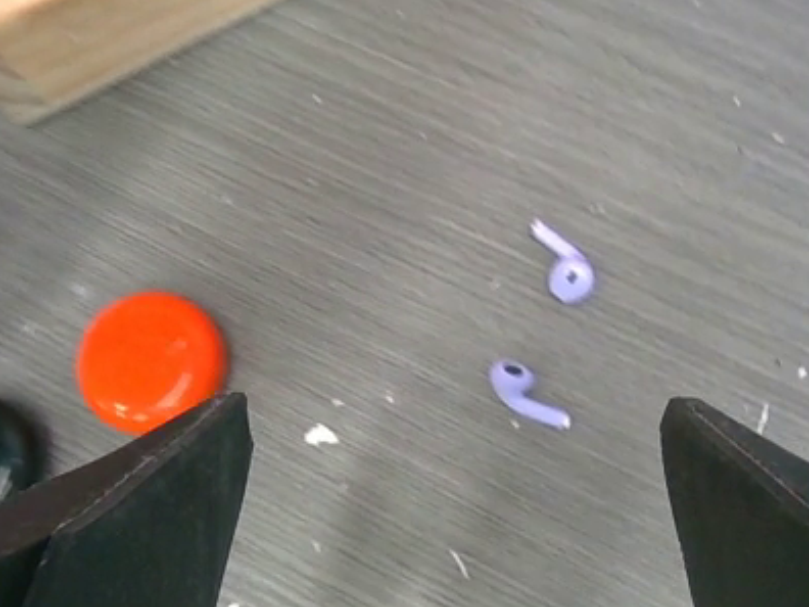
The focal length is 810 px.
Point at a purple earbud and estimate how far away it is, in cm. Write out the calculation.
Location: (509, 379)
Edges: (494, 363), (559, 428)
Apparent size = √((559 − 494)² + (428 − 363)²) = 92 px
Actual size ≈ 3.3 cm
Distance = focal length × actual size ÷ apparent size = 810 × 3.3 ÷ 92 = 29.1 cm
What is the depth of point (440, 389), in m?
0.28
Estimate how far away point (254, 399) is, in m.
0.28
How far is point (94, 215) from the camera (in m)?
0.30
